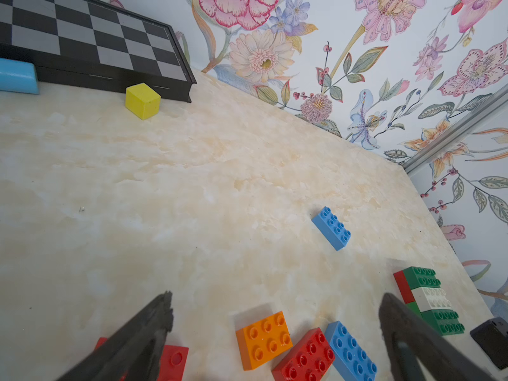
Splitting the image with a vertical line between the blue brick at x=354, y=365 and the orange brick at x=263, y=340, is the blue brick at x=354, y=365 in the right or left part?
right

After flipping this image so left swaps with right, is the blue brick at x=354, y=365 on the left or right?
left

